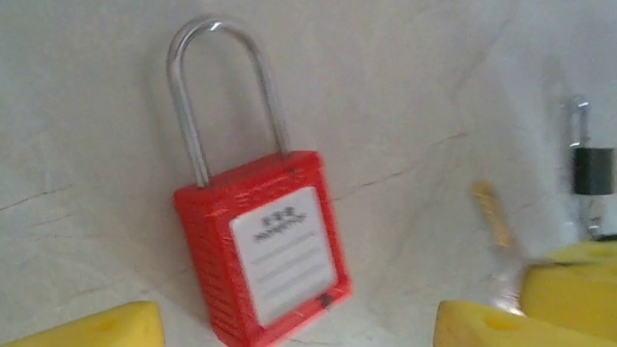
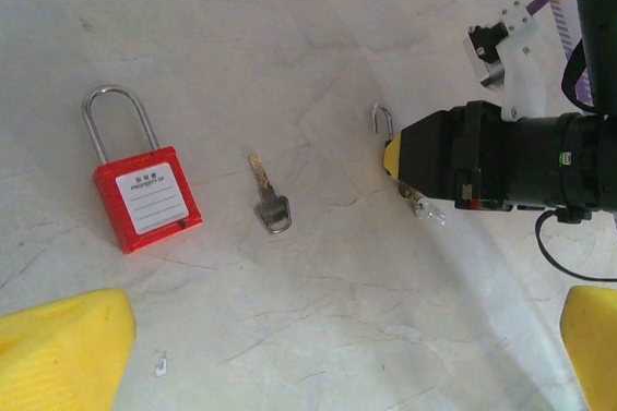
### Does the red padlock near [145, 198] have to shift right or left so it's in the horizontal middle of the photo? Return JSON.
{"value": "right"}

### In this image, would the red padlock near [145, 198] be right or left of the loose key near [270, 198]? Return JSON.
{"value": "left"}

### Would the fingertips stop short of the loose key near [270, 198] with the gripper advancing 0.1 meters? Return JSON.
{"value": true}

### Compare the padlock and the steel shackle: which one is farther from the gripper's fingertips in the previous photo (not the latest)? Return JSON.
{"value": "steel shackle"}

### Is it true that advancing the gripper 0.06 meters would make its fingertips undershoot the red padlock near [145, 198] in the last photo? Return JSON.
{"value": true}

